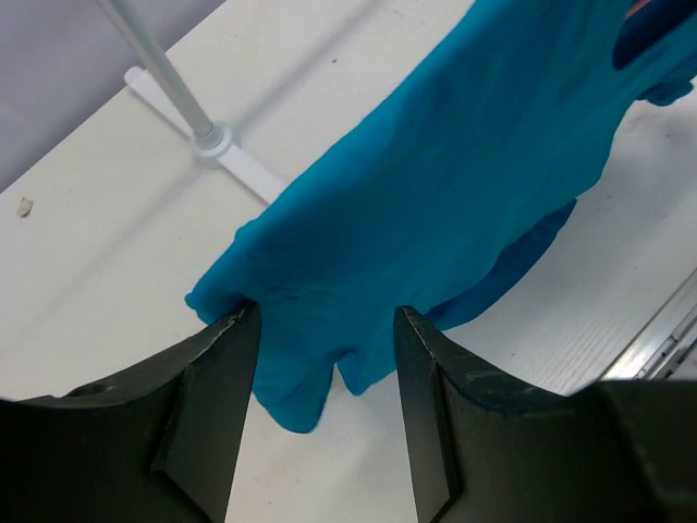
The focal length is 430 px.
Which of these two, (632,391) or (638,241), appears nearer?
(632,391)

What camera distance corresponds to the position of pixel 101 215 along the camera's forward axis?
0.564 meters

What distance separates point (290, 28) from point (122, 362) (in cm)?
50.1

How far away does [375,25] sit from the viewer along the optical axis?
0.585m

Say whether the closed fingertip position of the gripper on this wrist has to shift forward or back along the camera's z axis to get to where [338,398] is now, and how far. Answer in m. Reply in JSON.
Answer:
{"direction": "forward", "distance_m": 0.294}

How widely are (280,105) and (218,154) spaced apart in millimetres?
111

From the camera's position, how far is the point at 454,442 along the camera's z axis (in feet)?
0.224

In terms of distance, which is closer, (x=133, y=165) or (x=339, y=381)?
(x=339, y=381)

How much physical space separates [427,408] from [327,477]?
38.0 centimetres

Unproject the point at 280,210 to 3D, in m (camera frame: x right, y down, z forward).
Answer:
(-0.017, -0.015, 0.121)

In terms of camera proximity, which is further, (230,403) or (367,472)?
(367,472)

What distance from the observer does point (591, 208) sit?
460 millimetres

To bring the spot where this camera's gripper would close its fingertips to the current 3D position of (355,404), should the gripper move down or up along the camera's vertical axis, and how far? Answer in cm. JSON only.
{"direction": "down", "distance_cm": 12.6}

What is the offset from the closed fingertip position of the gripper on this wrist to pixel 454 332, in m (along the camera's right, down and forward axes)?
(0.125, 0.053, 0.296)

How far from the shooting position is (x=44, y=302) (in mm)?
538

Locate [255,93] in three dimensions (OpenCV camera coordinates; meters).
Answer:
(-0.116, -0.236, 0.584)

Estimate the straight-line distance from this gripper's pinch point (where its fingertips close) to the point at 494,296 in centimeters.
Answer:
33.7

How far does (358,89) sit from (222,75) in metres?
0.200

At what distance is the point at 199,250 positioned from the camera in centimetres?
52.4

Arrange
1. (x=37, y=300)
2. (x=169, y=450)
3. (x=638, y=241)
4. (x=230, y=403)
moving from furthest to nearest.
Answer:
1. (x=37, y=300)
2. (x=638, y=241)
3. (x=230, y=403)
4. (x=169, y=450)

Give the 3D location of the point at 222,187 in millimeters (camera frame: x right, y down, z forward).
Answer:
(-150, -99, 546)

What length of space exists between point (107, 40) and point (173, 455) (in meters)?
0.682

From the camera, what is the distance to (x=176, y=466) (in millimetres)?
77

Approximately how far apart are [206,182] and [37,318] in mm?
272

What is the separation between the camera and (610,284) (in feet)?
1.422

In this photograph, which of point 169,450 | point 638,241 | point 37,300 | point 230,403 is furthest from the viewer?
point 37,300

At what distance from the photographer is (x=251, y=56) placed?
0.605 metres
